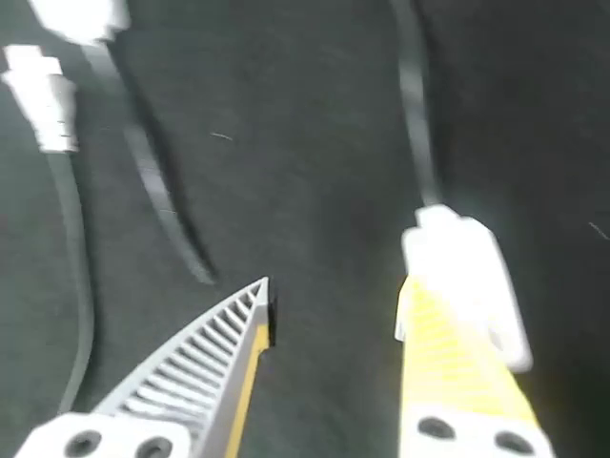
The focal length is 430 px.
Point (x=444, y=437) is 10.3 cm above the table.
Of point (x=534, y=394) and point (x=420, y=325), point (x=420, y=325) is higher.
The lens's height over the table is 18.5 cm.
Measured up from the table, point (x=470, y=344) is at 7.9 cm.
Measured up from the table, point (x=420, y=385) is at 9.1 cm.
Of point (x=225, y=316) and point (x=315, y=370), point (x=315, y=370) is lower.
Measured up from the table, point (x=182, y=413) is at 10.7 cm.
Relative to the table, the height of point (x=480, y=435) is 10.5 cm.
